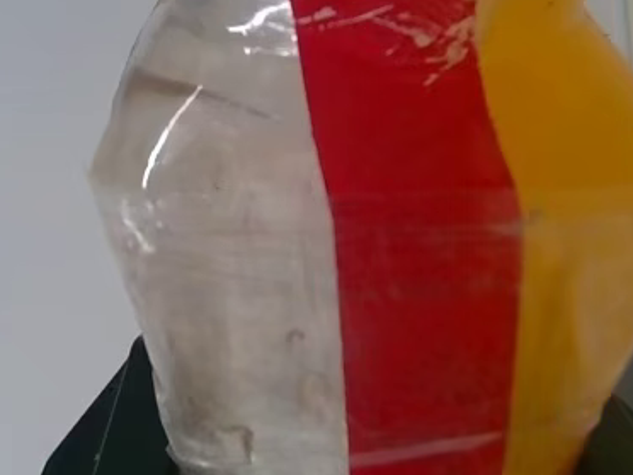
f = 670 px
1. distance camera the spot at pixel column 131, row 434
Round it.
6 cm.
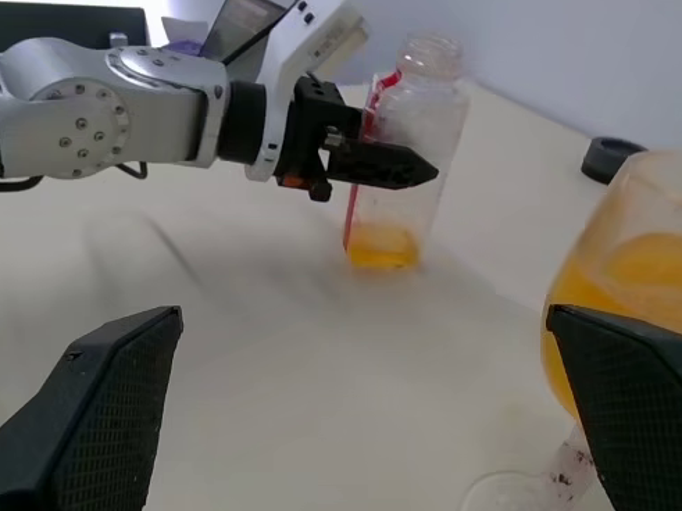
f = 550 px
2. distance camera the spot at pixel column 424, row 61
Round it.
36 cm.
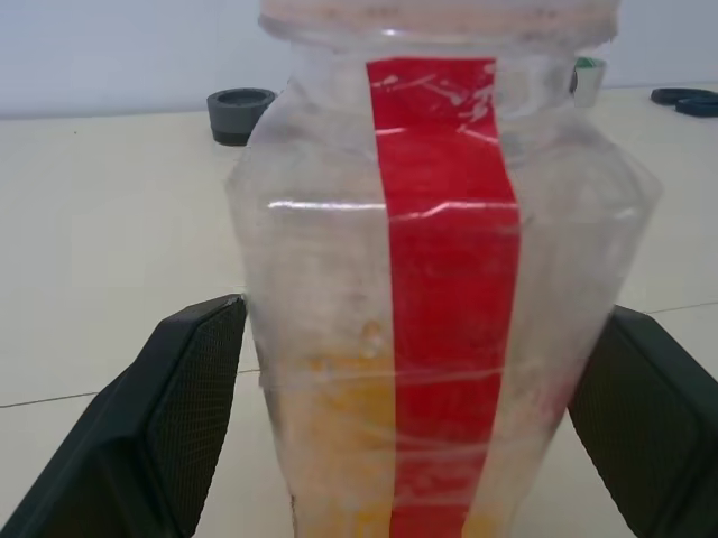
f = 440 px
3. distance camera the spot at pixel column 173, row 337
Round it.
7 cm.
